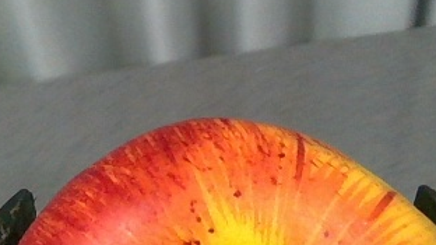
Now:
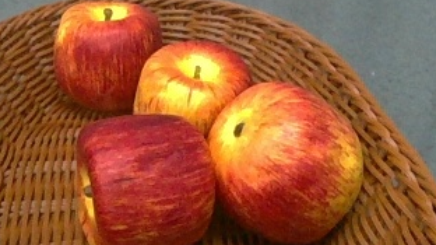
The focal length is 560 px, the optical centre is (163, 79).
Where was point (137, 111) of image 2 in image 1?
out of view
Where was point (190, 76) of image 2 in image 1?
out of view
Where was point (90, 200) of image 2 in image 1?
out of view
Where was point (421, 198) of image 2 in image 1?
out of view
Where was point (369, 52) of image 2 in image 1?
hidden
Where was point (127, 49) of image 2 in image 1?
out of view
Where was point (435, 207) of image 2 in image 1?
out of view
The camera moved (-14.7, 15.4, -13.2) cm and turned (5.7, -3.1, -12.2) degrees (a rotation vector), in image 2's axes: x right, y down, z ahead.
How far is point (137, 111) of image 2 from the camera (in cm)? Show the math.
In image 1: out of view, so can't triangulate
Depth by eye ≈ 31.0 cm
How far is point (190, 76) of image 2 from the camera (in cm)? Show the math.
In image 1: out of view, so can't triangulate
Depth by eye ≈ 29.8 cm
